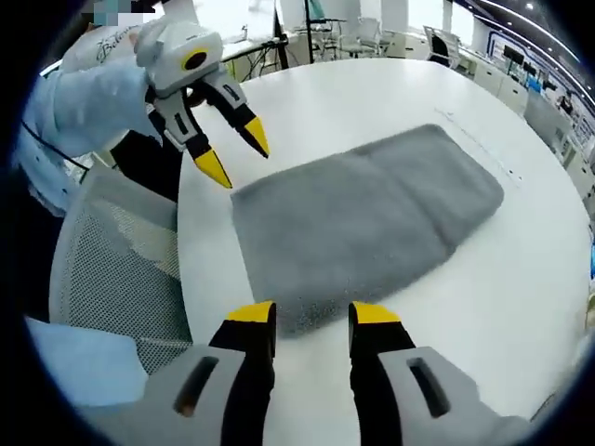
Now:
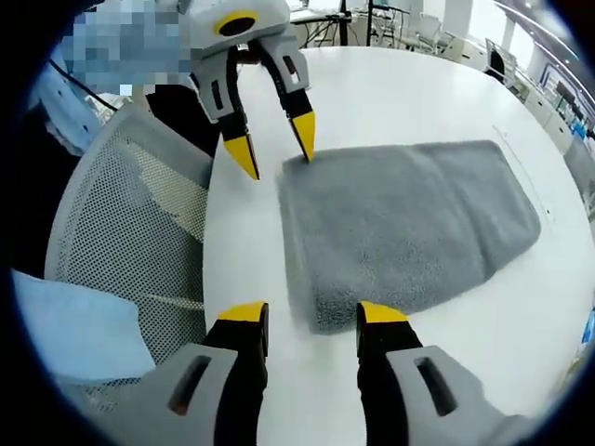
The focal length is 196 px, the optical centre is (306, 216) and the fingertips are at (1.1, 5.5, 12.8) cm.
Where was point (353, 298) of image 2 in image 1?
[308, 302]
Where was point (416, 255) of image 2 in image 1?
[366, 251]
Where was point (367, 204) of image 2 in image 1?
[310, 216]
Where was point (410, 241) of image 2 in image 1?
[358, 238]
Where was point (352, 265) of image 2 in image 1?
[306, 272]
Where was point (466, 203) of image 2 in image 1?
[410, 190]
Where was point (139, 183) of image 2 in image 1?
[119, 235]
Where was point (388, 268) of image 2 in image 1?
[340, 269]
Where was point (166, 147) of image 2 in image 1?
[137, 200]
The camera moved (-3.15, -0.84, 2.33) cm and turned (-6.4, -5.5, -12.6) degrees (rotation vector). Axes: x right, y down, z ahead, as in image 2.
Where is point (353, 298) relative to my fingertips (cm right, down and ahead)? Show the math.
Match in image 1: (308, 302)
Lens distortion: too large to triangulate
Depth by eye ~ 14.5 cm
Right of the camera ~ 3.7 cm
Down from the camera ~ 6.7 cm
Offset = (right, down, depth) - fingertips = (3.7, 6.7, 14.5) - (1.1, 5.5, 12.8) = (2.6, 1.2, 1.7) cm
Is that point where the fingertips would close? no
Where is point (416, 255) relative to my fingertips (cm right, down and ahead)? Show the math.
Match in image 1: (366, 251)
Lens distortion: too large to triangulate
Depth by eye ~ 15.1 cm
Right of the camera ~ 9.7 cm
Down from the camera ~ 3.5 cm
Offset = (right, down, depth) - fingertips = (9.7, 3.5, 15.1) - (1.1, 5.5, 12.8) = (8.6, -2.0, 2.3) cm
Is that point where the fingertips would close? no
